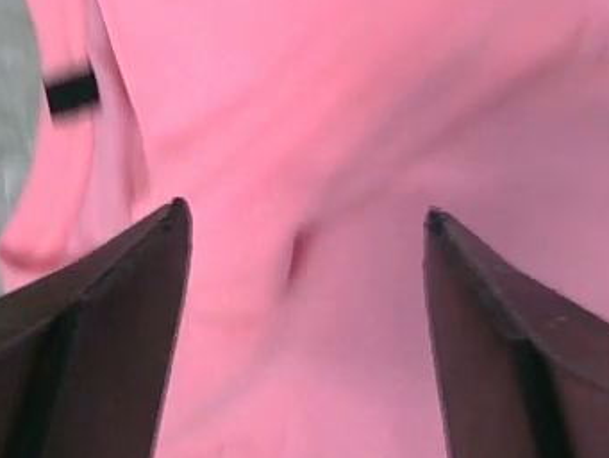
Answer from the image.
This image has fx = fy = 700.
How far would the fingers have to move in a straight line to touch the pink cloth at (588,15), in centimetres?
Approximately 16.1 centimetres.
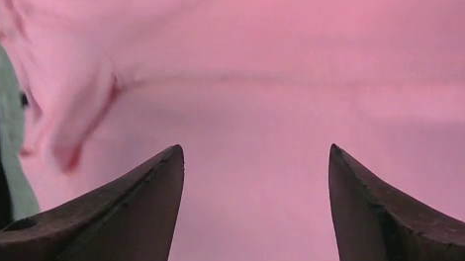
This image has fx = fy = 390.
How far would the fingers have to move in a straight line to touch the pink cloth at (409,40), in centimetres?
Approximately 13.0 centimetres.
